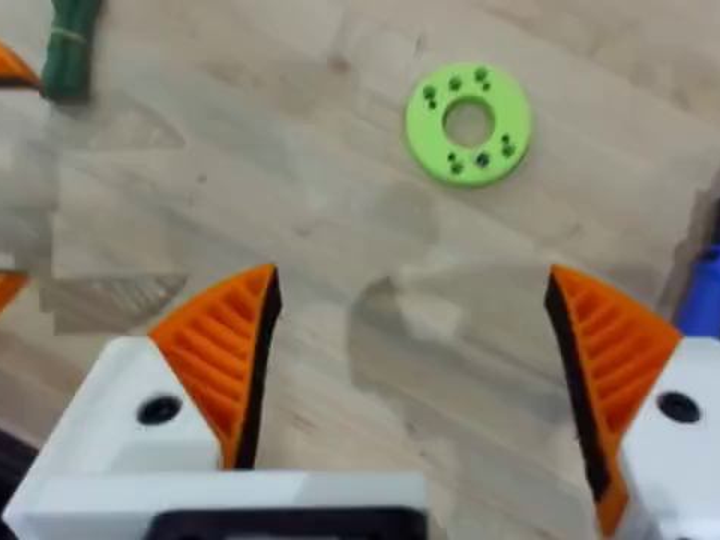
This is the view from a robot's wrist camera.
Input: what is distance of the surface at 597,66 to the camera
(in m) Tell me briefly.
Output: 0.390 m, roughly.
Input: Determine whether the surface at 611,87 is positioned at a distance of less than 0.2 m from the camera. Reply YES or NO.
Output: NO
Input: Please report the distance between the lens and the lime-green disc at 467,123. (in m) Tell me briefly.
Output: The depth is 0.396 m.
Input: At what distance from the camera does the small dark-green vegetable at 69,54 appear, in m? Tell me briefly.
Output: Maybe 0.414 m.
